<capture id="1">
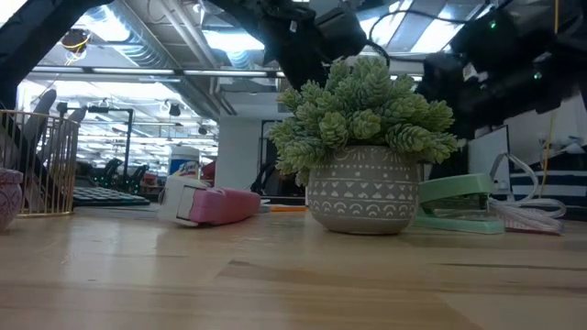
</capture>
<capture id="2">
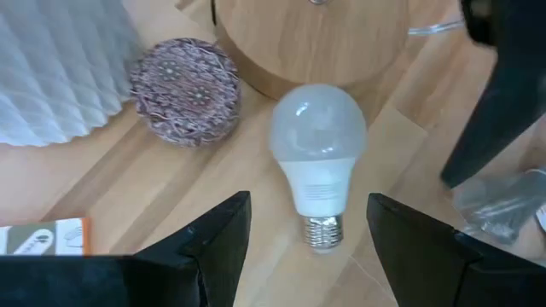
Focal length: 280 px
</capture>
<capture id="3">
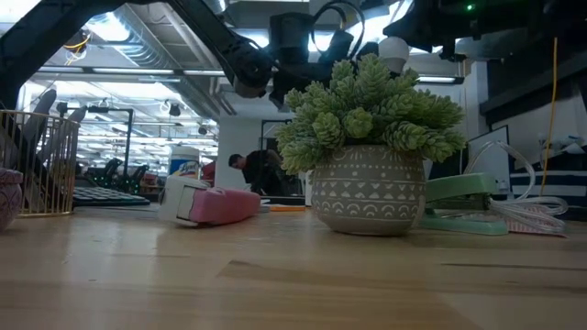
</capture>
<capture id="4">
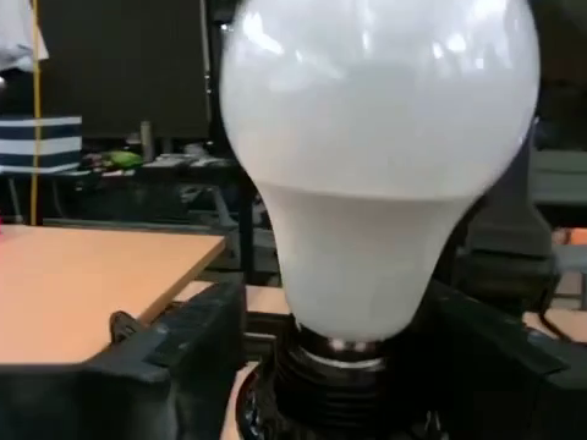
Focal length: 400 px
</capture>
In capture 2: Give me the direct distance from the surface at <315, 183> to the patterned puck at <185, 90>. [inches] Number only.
3.5

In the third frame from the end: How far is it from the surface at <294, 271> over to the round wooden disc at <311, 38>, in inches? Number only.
6.2

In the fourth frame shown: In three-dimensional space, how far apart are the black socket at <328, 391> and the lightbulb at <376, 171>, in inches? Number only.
1.9

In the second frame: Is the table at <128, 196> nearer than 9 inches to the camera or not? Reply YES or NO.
YES

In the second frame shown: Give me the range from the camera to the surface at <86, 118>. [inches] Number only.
6.0

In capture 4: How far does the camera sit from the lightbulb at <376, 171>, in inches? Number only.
2.3

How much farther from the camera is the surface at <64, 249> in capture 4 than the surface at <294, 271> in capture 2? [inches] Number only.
23.8

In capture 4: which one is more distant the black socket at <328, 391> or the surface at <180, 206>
surface at <180, 206>

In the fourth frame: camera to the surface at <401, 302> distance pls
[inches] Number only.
3.0

